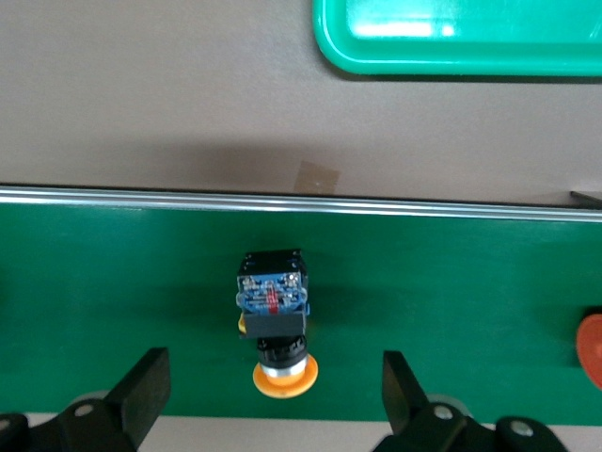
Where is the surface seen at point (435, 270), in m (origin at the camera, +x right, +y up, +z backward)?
(0.077, -0.025, -0.211)

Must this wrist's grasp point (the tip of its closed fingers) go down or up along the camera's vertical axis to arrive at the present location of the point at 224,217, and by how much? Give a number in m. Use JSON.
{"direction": "up", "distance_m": 0.065}

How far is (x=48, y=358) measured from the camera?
0.228 meters

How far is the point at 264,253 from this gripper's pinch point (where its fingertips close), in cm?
6.1

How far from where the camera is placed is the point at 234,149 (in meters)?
0.258

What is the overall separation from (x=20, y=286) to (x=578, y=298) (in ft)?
1.099

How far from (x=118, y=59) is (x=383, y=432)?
1.235ft

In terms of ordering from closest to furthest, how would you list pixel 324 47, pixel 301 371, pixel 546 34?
1. pixel 301 371
2. pixel 324 47
3. pixel 546 34

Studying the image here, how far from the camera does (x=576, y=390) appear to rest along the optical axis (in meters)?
0.241

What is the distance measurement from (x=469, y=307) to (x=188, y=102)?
0.225 metres

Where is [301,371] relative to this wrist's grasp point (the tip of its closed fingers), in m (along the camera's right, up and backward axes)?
(0.010, -0.015, -0.026)

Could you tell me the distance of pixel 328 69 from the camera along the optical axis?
24.0 cm

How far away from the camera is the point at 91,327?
22.2cm

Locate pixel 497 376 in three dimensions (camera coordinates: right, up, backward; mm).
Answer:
(127, -97, -236)

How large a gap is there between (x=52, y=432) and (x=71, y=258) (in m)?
0.131

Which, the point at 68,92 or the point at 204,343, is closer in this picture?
the point at 204,343

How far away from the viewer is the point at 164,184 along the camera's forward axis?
0.871ft

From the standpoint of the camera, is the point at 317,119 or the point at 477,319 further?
the point at 317,119

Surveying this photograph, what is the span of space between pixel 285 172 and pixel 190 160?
68 millimetres

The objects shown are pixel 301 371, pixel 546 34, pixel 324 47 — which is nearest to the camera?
pixel 301 371

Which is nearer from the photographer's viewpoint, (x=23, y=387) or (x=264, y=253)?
(x=264, y=253)

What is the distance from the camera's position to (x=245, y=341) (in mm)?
225

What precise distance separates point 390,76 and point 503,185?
11.6cm

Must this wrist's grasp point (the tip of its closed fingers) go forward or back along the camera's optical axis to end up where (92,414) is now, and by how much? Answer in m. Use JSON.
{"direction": "back", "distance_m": 0.060}

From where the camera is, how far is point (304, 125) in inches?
9.94

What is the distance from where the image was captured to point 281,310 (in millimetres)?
178

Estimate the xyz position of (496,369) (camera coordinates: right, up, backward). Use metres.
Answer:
(0.125, -0.092, -0.234)
